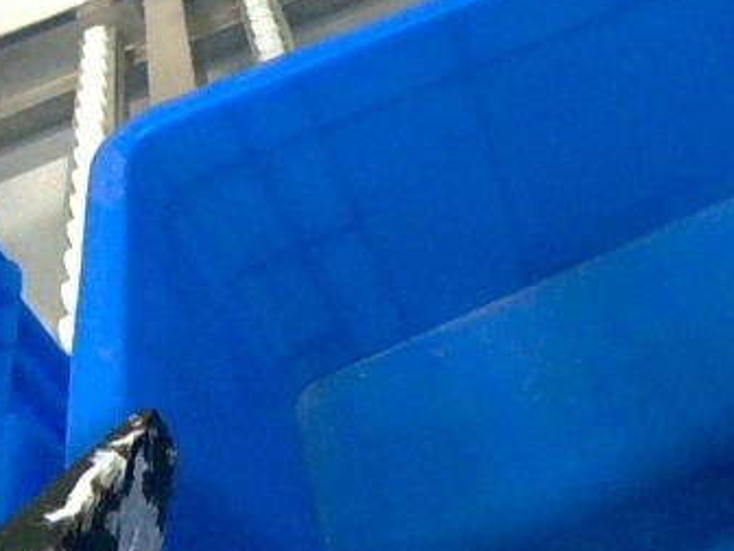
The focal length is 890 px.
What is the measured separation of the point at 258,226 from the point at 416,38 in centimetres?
10.3

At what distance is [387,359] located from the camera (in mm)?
430

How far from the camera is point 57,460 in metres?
0.297

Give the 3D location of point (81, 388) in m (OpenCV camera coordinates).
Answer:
(-0.075, 0.030, 0.243)

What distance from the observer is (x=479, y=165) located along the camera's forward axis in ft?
1.252

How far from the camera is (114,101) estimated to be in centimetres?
82.7

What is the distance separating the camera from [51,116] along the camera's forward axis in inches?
37.32

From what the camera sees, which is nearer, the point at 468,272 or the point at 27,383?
the point at 27,383

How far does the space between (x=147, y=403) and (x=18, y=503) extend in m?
0.053

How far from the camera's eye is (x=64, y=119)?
95.4 cm

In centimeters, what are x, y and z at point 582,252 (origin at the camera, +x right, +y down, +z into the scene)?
(10.7, -1.1, 42.7)

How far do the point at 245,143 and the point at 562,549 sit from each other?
7.97 inches

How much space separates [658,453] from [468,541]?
8.6 centimetres

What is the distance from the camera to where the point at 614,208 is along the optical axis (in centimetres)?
41.5

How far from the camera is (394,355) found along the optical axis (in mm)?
431

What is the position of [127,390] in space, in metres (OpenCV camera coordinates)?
(-0.063, 0.030, 0.240)

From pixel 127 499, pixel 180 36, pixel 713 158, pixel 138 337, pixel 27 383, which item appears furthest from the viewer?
pixel 180 36

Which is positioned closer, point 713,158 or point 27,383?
point 27,383

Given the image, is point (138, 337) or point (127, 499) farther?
point (138, 337)

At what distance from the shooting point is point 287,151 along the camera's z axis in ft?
1.171

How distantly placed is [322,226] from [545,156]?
0.342 feet

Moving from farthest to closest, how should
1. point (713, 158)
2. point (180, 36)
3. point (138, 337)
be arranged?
point (180, 36) > point (713, 158) > point (138, 337)
